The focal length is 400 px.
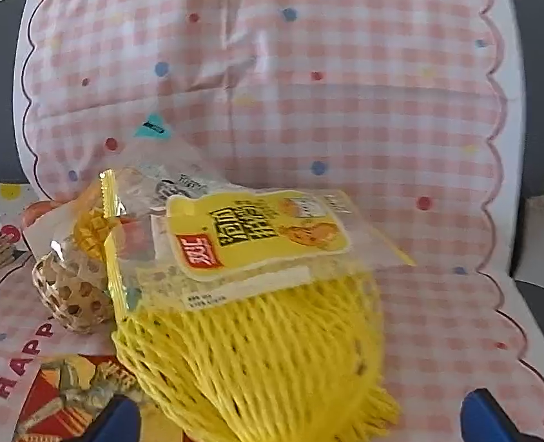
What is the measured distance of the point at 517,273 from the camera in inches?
16.09

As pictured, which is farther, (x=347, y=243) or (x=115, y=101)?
(x=115, y=101)

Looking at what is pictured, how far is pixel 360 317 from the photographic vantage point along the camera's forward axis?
238 mm

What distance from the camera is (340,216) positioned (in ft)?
1.01

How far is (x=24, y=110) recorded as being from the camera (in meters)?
0.41

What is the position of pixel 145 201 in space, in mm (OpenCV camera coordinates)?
(-95, -17, 289)

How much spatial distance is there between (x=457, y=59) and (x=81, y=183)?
43.7cm

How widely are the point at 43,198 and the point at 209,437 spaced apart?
427 millimetres

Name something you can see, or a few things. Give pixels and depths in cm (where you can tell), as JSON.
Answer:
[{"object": "yellow foam fruit net", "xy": [261, 363]}, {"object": "red picture card", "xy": [74, 403], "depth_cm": 21.5}, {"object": "yellow snack wrapper", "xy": [261, 235], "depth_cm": 26.6}, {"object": "woven bamboo basket", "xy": [74, 293], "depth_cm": 25.3}]

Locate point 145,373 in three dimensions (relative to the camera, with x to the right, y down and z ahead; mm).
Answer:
(-73, 84, 206)

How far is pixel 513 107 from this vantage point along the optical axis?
347 millimetres

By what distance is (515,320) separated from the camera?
0.31 meters

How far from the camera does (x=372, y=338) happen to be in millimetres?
227

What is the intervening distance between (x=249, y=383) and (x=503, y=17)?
42.3 cm

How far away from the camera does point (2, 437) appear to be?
0.633 feet

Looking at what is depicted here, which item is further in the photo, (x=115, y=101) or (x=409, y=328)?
(x=115, y=101)

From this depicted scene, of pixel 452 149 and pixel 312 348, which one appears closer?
pixel 312 348

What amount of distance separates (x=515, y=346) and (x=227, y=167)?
324 mm
